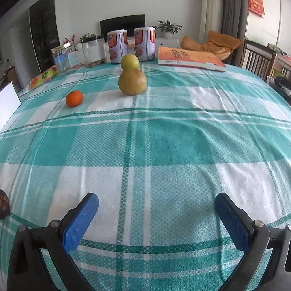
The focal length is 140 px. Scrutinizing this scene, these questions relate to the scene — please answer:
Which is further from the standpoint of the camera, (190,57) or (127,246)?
(190,57)

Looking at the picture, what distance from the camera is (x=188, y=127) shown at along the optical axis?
16.9 cm

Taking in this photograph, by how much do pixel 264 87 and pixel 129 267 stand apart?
0.536 meters

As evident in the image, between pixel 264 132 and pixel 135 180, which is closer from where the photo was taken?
pixel 135 180

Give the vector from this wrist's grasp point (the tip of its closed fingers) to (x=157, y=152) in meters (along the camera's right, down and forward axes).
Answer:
(0.002, -0.038, 0.022)

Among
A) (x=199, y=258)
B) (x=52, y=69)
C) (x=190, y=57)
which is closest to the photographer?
(x=199, y=258)

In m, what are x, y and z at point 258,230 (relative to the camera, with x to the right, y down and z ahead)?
(0.062, 0.047, 0.046)

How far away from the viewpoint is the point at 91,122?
19.2 cm

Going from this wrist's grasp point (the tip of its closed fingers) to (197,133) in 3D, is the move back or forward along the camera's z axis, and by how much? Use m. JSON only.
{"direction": "forward", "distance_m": 0.036}

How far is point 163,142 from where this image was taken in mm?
157

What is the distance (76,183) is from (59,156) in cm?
5.3

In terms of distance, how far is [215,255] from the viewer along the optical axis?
7.3 centimetres

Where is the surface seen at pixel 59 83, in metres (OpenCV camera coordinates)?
(-0.283, -0.205, 0.355)

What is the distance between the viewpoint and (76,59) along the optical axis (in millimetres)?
411

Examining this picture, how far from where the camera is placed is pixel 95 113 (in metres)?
0.206

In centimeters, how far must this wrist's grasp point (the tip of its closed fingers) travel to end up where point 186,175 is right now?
3.2

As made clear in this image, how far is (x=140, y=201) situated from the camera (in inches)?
4.48

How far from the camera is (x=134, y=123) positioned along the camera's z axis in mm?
182

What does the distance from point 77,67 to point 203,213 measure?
58.6cm

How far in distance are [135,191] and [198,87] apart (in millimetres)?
234

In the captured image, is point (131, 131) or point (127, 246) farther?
point (131, 131)

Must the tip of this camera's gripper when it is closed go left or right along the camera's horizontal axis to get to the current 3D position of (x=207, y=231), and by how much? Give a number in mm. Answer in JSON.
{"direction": "right", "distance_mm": 39}

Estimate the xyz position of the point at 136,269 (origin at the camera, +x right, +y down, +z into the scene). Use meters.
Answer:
(-0.009, 0.095, 0.074)

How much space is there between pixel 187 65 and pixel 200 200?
0.366 m

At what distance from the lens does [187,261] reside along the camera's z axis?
0.075 m

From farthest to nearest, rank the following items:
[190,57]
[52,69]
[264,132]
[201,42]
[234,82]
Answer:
[201,42]
[52,69]
[190,57]
[234,82]
[264,132]

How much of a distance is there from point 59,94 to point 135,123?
0.850ft
